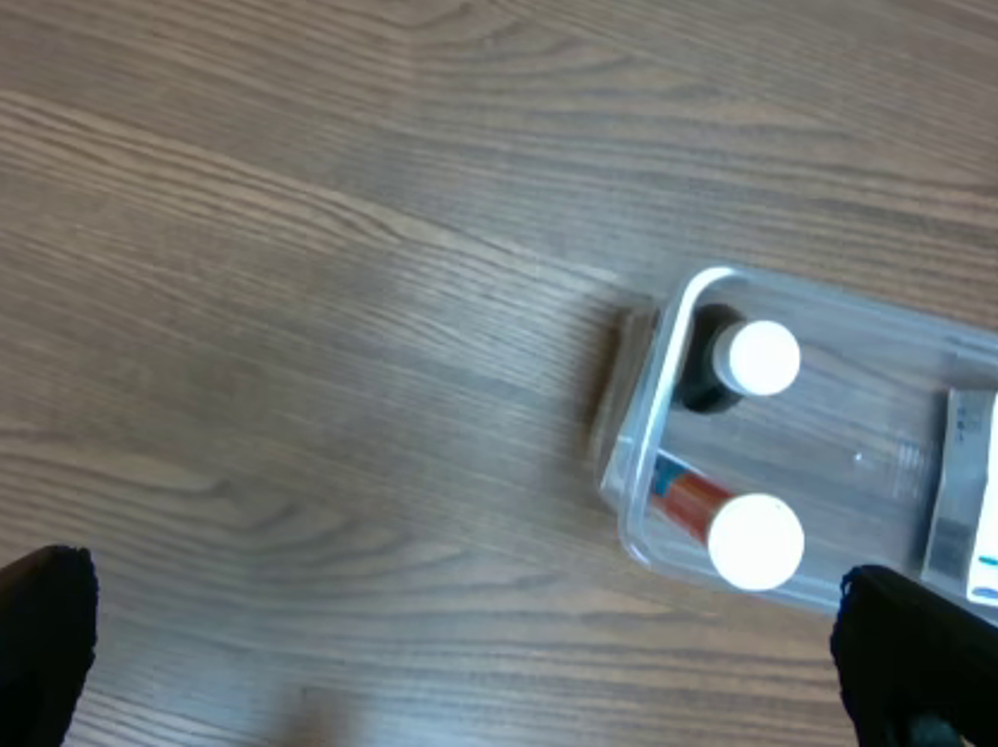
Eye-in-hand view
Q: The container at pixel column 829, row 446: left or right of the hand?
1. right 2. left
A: 1
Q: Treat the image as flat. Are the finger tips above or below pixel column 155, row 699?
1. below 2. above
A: 2
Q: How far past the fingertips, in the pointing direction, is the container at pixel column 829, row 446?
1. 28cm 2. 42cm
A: 1
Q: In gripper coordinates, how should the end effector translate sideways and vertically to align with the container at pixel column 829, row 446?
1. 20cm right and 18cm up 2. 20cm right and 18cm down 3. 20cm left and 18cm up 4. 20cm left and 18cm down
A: 2
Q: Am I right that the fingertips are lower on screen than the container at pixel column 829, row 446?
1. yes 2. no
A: 1
